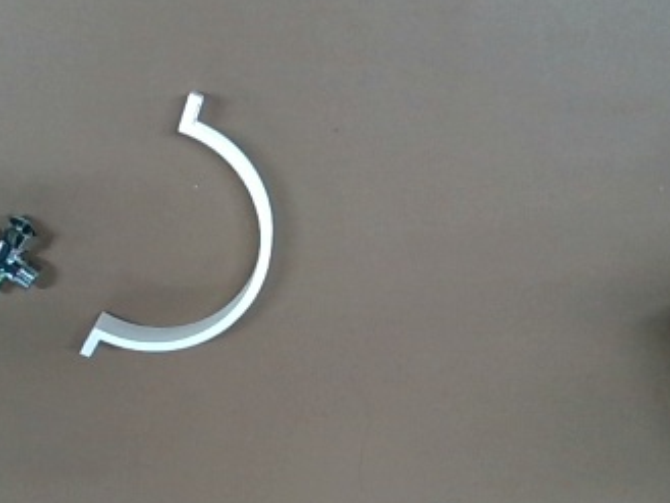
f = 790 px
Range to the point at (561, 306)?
~562 millimetres
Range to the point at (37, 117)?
~505 millimetres
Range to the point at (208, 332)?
~539 millimetres
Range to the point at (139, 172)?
~519 millimetres
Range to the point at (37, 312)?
~541 millimetres
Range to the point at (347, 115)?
~519 millimetres
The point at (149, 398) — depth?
~563 millimetres
